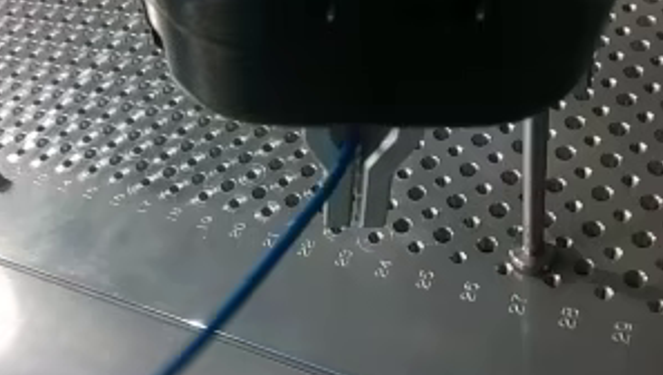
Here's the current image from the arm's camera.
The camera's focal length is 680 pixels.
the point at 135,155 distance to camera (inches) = 16
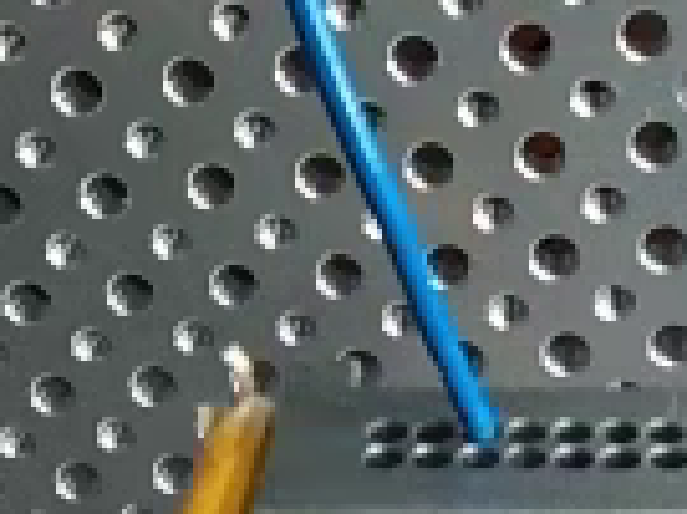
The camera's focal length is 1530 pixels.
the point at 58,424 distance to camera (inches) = 12
